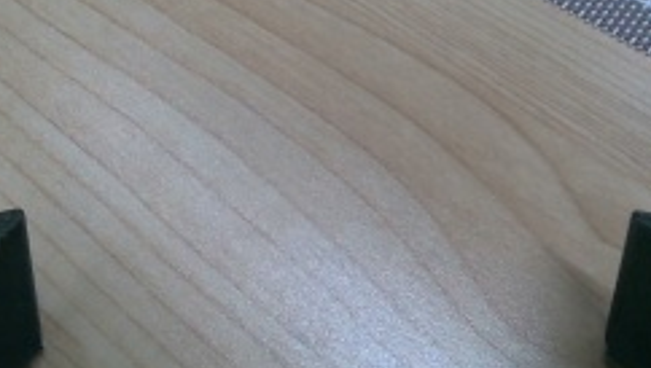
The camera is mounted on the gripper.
What's the depth to point (641, 269)? Report lengths in cm. Leave out the unit. 8.2
please estimate depth for point (606, 194)
Report lengths in cm. Leave out the unit. 11.3
Which is closer to where the photo was taken from, point (606, 181) or point (286, 366)? point (286, 366)
